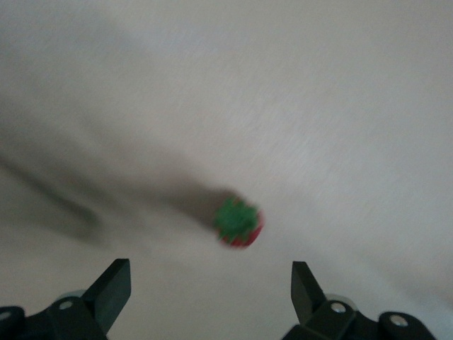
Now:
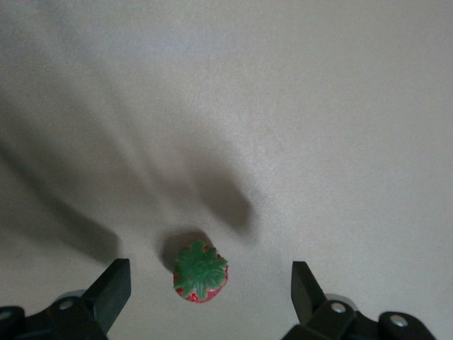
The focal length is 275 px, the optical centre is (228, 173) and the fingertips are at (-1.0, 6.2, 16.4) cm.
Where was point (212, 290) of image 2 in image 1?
[253, 231]
